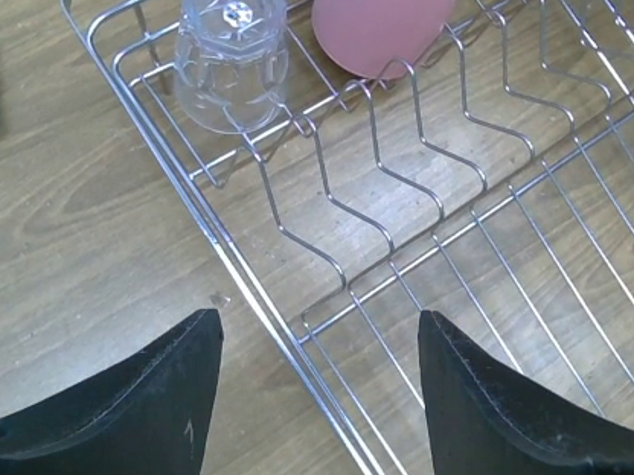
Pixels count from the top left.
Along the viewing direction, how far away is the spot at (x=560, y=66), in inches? Close to 16.4 in.
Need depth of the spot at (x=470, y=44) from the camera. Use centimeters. Close to 40.6 cm.
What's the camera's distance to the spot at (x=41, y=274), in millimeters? Maybe 334 mm.
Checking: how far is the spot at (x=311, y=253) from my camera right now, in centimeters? 36.1 cm or so.
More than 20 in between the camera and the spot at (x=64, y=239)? No
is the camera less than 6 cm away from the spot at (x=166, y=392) No
